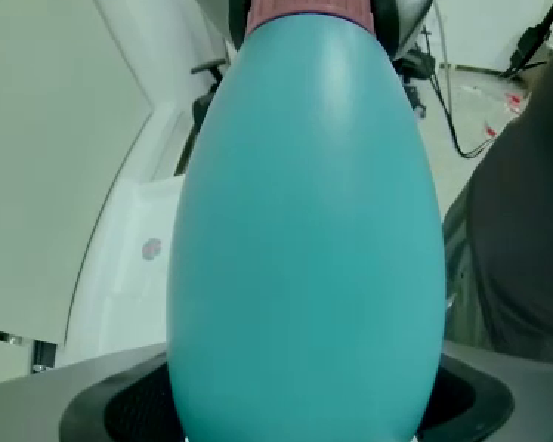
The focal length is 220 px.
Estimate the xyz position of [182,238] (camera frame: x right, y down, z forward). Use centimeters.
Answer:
(-2.8, 0.5, 6.5)

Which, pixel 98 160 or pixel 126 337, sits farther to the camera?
pixel 98 160

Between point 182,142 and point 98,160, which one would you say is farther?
point 182,142

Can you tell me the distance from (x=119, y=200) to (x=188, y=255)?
57.1 centimetres

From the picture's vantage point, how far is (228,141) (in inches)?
2.47

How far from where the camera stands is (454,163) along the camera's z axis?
1.408 metres

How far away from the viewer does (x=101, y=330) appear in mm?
359

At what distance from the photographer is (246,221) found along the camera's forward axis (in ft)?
0.176

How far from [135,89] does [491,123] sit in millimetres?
3154

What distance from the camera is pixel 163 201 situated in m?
0.531

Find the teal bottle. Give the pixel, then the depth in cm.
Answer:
(305, 265), 4.7 cm

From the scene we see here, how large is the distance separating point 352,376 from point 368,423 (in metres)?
0.017

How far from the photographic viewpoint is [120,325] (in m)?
0.372

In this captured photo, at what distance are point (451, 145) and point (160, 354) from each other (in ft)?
7.089

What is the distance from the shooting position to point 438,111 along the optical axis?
1703mm

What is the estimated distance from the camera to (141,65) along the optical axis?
1.378m

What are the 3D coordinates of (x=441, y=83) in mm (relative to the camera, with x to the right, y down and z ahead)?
(1797, -1562, 1903)

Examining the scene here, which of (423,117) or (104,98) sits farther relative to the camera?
(423,117)
